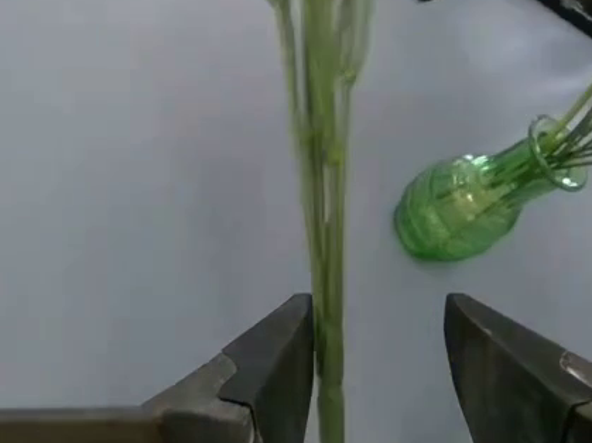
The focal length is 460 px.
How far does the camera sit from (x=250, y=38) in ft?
1.185

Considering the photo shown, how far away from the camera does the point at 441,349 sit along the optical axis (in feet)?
1.078

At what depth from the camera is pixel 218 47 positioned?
1.130 feet

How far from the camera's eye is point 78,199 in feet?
0.856

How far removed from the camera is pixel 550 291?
1.335 feet

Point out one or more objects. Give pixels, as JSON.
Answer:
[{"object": "stem", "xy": [324, 191]}]

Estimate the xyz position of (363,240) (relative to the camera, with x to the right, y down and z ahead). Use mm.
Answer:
(51, 14, 335)

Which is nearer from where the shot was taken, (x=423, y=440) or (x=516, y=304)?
(x=423, y=440)

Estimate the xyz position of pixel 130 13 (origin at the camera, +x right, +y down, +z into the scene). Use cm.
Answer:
(-11.0, -14.0, 32.3)

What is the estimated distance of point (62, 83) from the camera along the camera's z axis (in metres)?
0.283

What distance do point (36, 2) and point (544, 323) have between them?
45.2 centimetres

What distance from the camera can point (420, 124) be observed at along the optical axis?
412mm

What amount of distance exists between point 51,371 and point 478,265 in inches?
12.36

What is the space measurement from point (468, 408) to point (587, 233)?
474 millimetres

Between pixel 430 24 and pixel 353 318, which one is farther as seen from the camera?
pixel 430 24

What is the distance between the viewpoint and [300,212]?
32.1 cm

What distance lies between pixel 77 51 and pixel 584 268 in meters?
0.480

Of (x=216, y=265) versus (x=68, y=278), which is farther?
(x=216, y=265)
